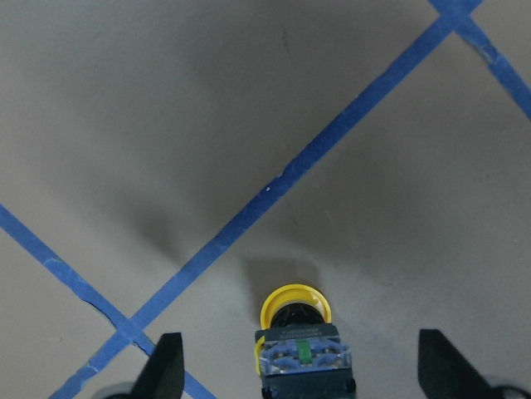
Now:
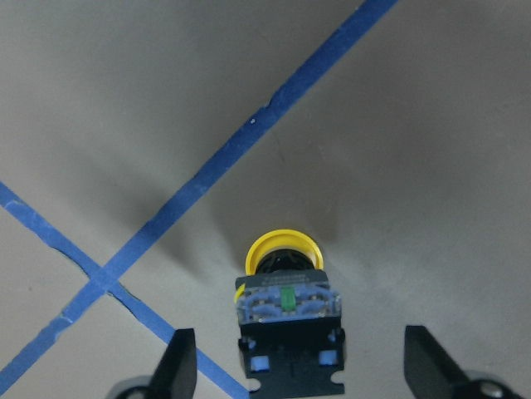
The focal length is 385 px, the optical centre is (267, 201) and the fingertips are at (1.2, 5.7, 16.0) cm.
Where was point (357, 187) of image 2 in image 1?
[360, 246]
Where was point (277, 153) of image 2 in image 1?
[289, 216]
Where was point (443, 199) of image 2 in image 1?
[437, 257]
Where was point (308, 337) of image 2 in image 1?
[324, 387]
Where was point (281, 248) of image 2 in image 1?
[294, 302]
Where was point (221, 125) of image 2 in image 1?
[240, 193]
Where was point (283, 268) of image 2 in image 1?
[296, 322]
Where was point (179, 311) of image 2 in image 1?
[198, 360]
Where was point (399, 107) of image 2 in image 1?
[395, 177]
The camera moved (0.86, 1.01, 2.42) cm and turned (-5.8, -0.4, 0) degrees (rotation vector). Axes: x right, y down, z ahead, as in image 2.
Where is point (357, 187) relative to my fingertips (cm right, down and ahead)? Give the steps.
In image 1: (360, 246)
Lens distortion: small
Without the rotation = (360, 246) rotated by (5.8, 0.4, 0) degrees = (362, 207)
Parallax in y = 207 - 187 = 20 px
Pixels from centre = 207 - 201 = 6 px
Depth = (focal length * move down - pixels from centre * move ahead) / parallax = (385 * 1.01 - 6 * 2.42) / 20 = (388.85 - 14.52) / 20 = 374.33 / 20 = 18.7 cm
Right of the camera = (x - centre x) * depth / focal length = (357 - 267) * 18.7 / 385 = 4.4 cm
Down from the camera = (y - centre y) * depth / focal length = (187 - 201) * 18.7 / 385 = -0.7 cm
From the fingertips = (right, down, depth) - fingertips = (4.4, -0.7, 18.7) - (1.2, 5.7, 16.0) = (3.2, -6.4, 2.7) cm
Between the fingers? no
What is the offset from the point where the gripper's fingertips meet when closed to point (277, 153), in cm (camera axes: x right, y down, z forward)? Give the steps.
In image 1: (289, 216)
Lens distortion: small
Without the rotation = (289, 216) rotated by (5.8, 0.4, 0) degrees = (292, 177)
Parallax in y = 177 - 153 = 24 px
Pixels from centre = 177 - 201 = -24 px
Depth = (focal length * move down - pixels from centre * move ahead) / parallax = (385 * 1.01 - (-24) * 2.42) / 24 = (388.85 - (-58.08)) / 24 = 446.93 / 24 = 18.6 cm
Right of the camera = (x - centre x) * depth / focal length = (277 - 267) * 18.6 / 385 = 0.5 cm
Down from the camera = (y - centre y) * depth / focal length = (153 - 201) * 18.6 / 385 = -2.3 cm
From the fingertips = (right, down, depth) - fingertips = (0.5, -2.3, 18.6) - (1.2, 5.7, 16.0) = (-0.7, -8.0, 2.6) cm
Between the fingers? no
